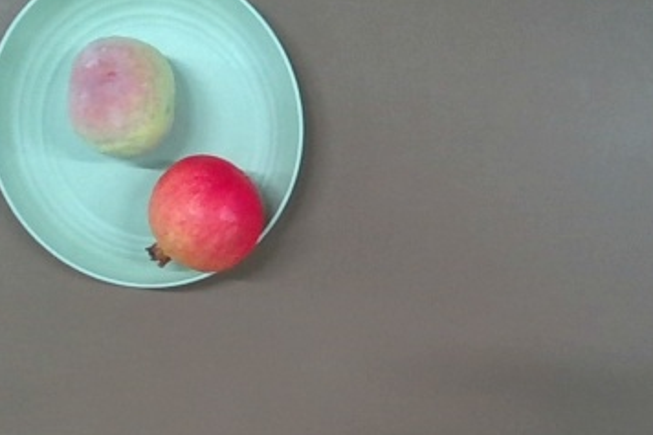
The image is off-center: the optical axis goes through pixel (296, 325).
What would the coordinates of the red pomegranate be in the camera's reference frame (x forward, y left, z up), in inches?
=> (18.2, 2.3, 3.1)
